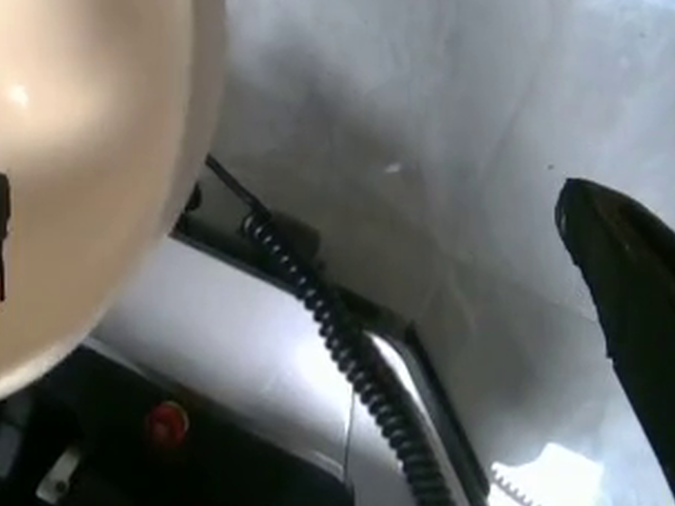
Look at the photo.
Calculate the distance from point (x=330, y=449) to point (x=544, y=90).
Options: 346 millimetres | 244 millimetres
346 millimetres
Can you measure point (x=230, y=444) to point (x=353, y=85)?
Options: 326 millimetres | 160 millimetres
326 millimetres
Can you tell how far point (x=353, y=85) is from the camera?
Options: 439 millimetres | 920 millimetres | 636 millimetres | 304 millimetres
636 millimetres
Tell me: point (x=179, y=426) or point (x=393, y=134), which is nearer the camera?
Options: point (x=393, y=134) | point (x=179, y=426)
point (x=179, y=426)
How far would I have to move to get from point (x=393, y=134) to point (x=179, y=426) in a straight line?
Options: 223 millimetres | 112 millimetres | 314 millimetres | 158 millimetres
314 millimetres
